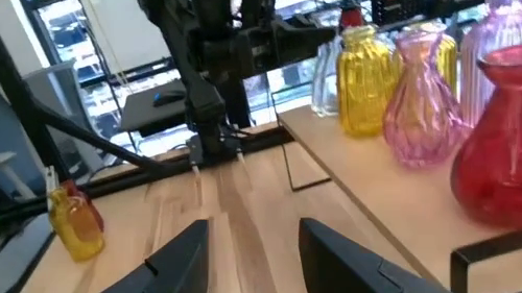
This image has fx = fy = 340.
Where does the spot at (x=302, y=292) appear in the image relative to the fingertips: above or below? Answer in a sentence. In the image, the spot at (x=302, y=292) is below the fingertips.
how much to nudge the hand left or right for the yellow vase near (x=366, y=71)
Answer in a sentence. With respect to the gripper tips, the lateral displacement of the yellow vase near (x=366, y=71) is 13.5 centimeters to the right.
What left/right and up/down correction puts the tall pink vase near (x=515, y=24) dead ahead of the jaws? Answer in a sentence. The in-plane displacement between the gripper axis and the tall pink vase near (x=515, y=24) amounts to 20.1 centimeters to the right and 7.3 centimeters up.
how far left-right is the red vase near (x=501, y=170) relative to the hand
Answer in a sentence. The side offset from the fingertips to the red vase near (x=501, y=170) works out to 14.8 centimeters to the right.
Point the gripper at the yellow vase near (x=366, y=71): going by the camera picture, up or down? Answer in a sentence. In my own camera frame, to point at the yellow vase near (x=366, y=71) I have to go up.
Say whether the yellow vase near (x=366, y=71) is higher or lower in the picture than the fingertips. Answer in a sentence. In the picture, the yellow vase near (x=366, y=71) appears higher than the fingertips.
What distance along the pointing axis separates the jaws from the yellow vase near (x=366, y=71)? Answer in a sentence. The approach depth from the fingertips to the yellow vase near (x=366, y=71) is about 26.7 centimeters.
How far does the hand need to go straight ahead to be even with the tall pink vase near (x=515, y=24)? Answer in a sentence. The forward offset of the tall pink vase near (x=515, y=24) from the gripper's fingertips along the gripper's pointing direction is 17.3 centimeters.
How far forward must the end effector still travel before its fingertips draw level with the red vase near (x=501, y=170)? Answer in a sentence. The forward distance from the fingertips along the gripper's axis to the red vase near (x=501, y=170) is 8.5 centimeters.
